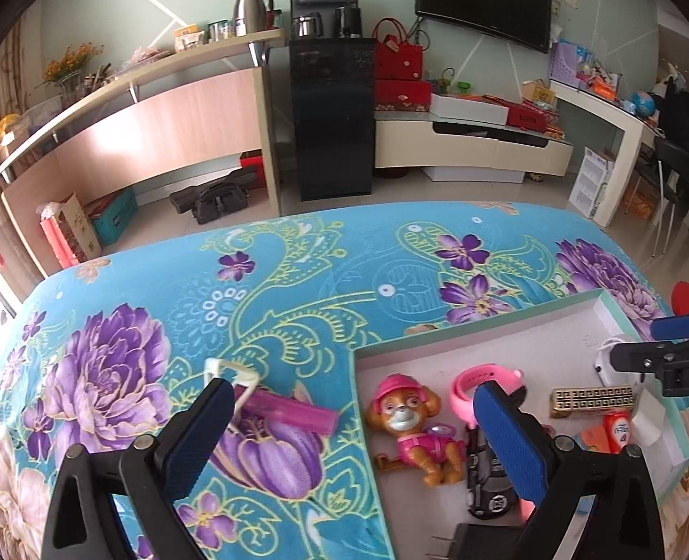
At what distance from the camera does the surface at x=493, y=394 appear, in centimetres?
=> 9.2 centimetres
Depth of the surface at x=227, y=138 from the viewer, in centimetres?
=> 113.3 centimetres
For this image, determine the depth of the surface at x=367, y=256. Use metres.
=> 0.302 metres
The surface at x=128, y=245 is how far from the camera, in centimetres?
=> 110.5 centimetres
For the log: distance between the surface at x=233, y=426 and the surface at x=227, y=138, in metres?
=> 1.295 metres
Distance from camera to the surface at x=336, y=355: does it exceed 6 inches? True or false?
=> true
